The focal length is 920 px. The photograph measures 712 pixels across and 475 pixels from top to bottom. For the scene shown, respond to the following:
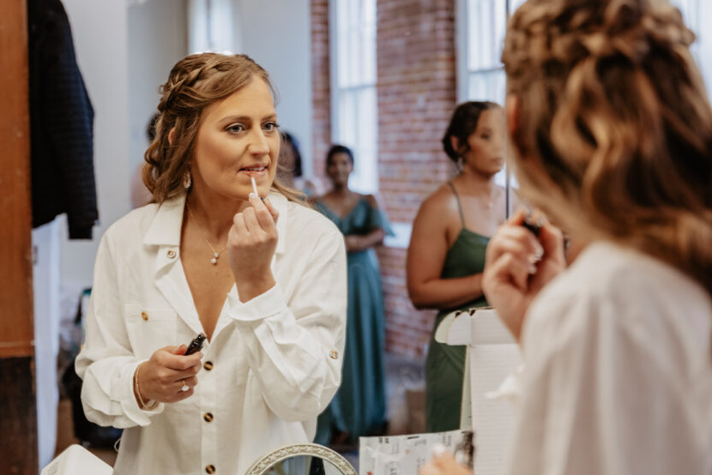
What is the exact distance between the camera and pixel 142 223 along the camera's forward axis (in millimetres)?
1702

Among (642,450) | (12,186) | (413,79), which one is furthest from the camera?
(413,79)

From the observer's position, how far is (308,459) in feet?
5.02

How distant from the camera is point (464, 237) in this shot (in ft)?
9.54

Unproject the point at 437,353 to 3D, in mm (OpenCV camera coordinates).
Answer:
(249, 356, 2831)

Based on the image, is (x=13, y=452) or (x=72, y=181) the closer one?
(x=13, y=452)

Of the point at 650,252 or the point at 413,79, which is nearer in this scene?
the point at 650,252

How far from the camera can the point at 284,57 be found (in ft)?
9.19

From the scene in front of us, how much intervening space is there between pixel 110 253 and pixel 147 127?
1.14 m

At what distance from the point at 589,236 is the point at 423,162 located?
2.81 meters

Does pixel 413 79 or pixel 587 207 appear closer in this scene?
pixel 587 207

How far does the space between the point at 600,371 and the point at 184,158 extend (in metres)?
1.13

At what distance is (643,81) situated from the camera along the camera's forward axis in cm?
75

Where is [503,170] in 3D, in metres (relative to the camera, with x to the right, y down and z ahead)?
(0.46, -0.21, 2.90)

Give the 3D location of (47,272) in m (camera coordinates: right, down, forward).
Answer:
(-1.01, 0.11, 3.04)

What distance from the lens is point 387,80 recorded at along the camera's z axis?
136 inches

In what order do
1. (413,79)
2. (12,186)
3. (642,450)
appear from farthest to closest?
(413,79)
(12,186)
(642,450)

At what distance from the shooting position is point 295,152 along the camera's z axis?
2928 mm

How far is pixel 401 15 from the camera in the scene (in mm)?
3533

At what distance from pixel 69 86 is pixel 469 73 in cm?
175

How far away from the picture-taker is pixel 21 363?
5.67 ft

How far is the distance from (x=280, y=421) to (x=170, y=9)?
56.7 inches

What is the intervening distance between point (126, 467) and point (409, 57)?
2343 mm
